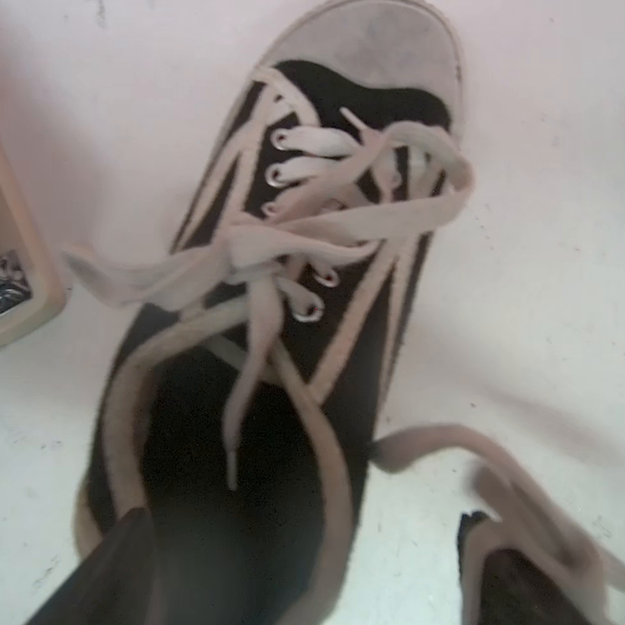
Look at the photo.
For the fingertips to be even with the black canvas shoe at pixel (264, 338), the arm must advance 0.031 m.
